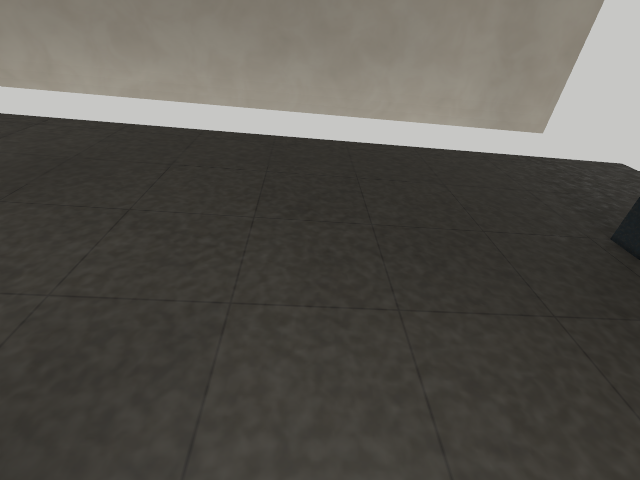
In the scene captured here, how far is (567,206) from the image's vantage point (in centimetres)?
209.9

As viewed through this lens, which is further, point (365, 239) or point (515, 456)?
point (365, 239)

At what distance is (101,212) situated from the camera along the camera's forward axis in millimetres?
1546

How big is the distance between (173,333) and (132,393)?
201 millimetres

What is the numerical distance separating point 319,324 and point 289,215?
0.73 meters

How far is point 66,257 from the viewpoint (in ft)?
4.13

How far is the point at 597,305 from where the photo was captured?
51.41 inches

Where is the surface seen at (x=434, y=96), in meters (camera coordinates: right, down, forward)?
(1.237, -1.550, 3.529)

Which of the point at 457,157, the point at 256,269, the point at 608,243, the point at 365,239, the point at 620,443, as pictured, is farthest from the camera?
the point at 457,157

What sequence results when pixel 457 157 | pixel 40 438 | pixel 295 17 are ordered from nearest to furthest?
pixel 40 438 → pixel 457 157 → pixel 295 17

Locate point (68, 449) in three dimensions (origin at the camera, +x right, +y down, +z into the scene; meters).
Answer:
(-0.560, 0.467, 0.728)

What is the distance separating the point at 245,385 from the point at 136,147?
204.2 cm

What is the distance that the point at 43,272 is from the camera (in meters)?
1.18

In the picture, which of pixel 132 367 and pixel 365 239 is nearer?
pixel 132 367

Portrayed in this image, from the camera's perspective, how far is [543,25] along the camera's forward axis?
3197 millimetres

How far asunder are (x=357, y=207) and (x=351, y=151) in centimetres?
96.2

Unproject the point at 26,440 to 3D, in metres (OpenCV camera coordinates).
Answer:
(-0.660, 0.451, 0.735)

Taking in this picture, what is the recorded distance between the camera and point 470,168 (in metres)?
2.54

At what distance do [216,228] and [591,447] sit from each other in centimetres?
148.1

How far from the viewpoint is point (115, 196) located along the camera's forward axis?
1684mm

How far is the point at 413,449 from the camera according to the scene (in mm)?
793

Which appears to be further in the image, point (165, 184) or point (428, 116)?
point (428, 116)

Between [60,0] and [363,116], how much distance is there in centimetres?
302.7
